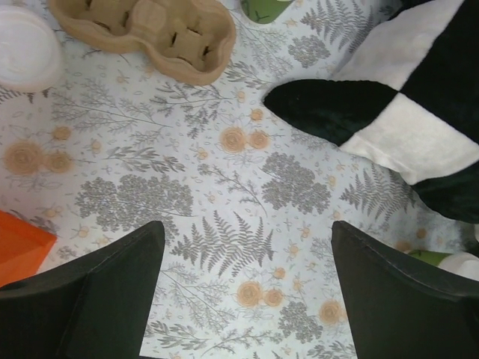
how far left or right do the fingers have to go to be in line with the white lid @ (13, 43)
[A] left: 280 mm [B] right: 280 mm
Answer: [A]
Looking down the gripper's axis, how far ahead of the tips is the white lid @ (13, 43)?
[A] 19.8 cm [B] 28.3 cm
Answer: [B]
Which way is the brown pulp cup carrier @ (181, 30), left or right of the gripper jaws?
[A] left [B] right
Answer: [A]
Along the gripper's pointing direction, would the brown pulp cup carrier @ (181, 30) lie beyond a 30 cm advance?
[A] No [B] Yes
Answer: [B]
